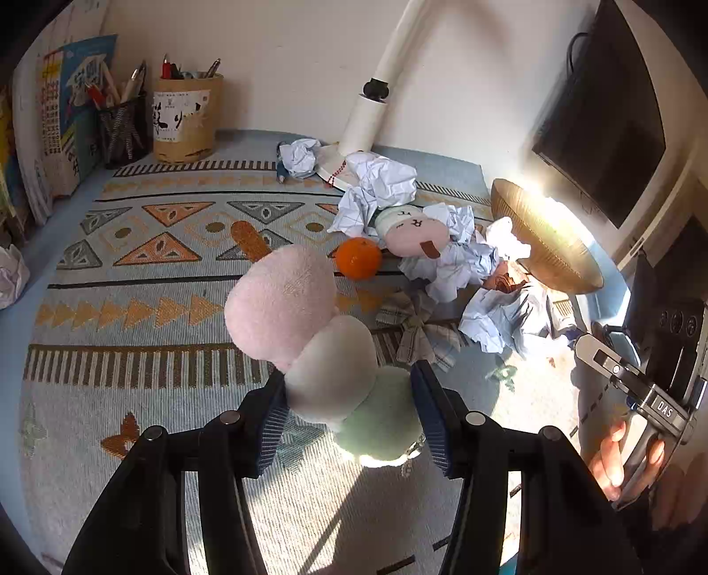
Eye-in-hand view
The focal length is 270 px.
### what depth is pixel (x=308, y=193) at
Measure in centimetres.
I'd say 31.0 centimetres.

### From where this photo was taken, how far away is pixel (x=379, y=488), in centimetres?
Maybe 13.7 centimetres.

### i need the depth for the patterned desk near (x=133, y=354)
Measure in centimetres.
It's about 13.6 centimetres away.

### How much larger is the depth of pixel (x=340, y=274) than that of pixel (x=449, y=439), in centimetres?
Pixel (x=340, y=274) is farther by 17.3 centimetres.

